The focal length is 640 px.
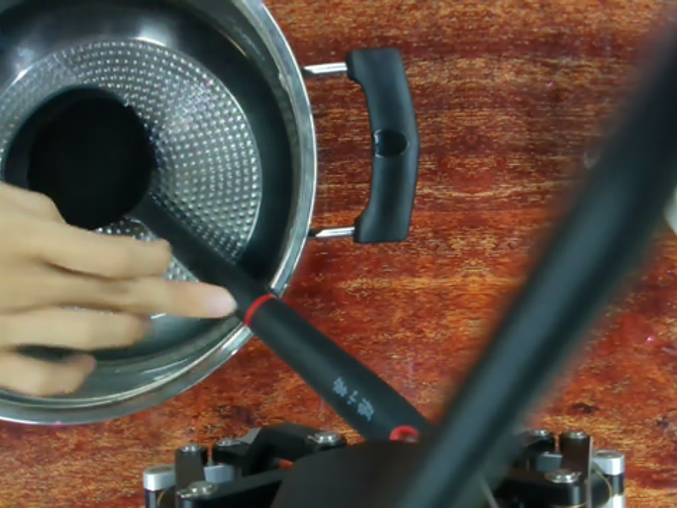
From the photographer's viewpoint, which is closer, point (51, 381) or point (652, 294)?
point (51, 381)

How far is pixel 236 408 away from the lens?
17.95 inches

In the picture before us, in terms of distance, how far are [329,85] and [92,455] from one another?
309 millimetres

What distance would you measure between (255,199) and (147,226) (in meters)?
0.071

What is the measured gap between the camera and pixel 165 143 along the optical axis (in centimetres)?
44.2

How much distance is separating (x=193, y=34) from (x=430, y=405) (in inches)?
11.72

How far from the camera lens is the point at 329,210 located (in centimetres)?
45.2

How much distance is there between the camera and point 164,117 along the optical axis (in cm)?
44.2

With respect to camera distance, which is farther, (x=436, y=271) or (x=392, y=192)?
(x=436, y=271)

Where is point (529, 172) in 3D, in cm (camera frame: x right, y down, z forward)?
(13.5, -5.7, 44.3)

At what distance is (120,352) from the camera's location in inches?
16.57

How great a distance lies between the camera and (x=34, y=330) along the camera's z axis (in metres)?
0.289

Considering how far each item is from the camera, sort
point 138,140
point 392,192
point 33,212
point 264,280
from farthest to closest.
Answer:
point 138,140 > point 264,280 > point 392,192 > point 33,212

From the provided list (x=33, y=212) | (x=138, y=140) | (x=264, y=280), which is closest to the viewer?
(x=33, y=212)

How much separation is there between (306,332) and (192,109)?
0.216 metres

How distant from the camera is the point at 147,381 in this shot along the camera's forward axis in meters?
0.375

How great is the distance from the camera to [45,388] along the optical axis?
306 mm

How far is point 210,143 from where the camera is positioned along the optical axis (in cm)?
44.0

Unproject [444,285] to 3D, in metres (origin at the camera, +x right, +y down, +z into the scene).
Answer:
(0.075, 0.023, 0.447)

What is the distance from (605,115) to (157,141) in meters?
0.311

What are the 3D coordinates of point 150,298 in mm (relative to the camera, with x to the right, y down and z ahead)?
(-89, 21, 310)

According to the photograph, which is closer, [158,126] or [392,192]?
[392,192]
